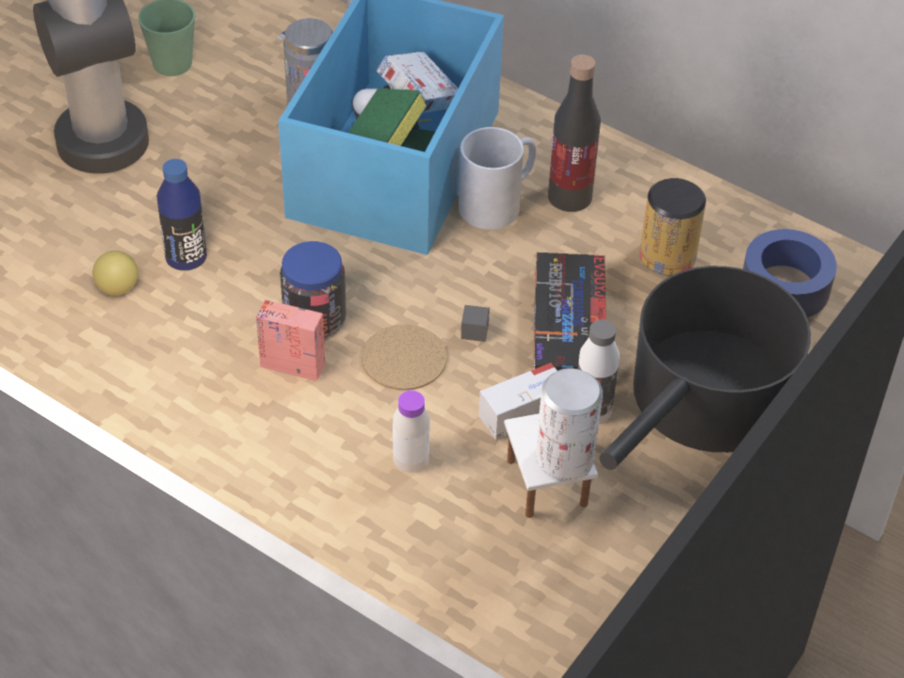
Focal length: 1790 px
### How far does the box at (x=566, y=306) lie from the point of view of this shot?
2.22 metres

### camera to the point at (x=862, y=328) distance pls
2.15 metres

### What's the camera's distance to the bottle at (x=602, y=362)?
2.06 metres

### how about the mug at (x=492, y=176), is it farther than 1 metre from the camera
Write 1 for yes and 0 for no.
1

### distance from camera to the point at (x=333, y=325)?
2.21 metres

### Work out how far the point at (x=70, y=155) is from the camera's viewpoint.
2.39 metres

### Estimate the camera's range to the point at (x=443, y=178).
2.30 metres

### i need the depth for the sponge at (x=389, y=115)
2.30 metres

